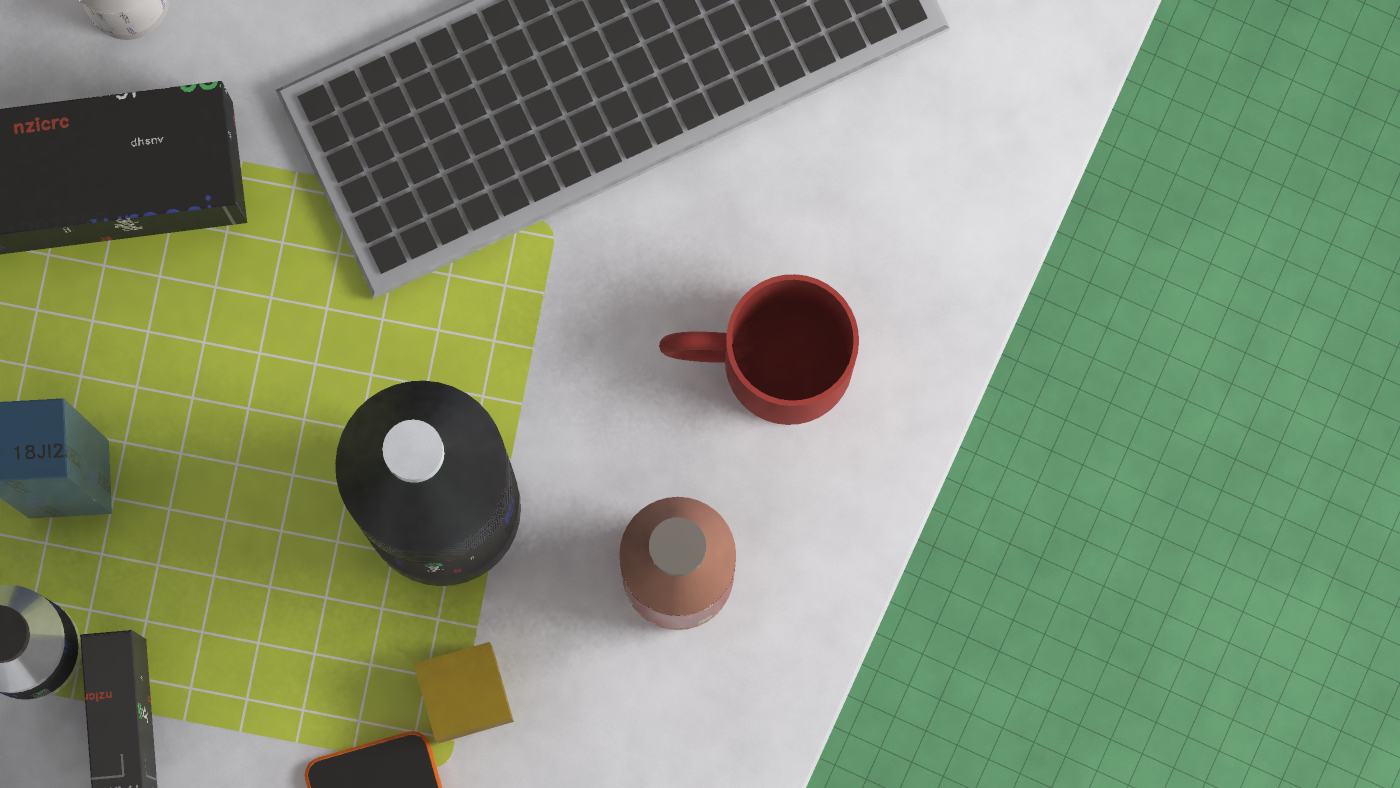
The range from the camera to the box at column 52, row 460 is 2.63 metres.
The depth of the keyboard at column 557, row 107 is 2.85 metres.
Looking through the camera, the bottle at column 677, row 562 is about 2.65 metres away.
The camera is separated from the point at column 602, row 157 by 2.85 metres.
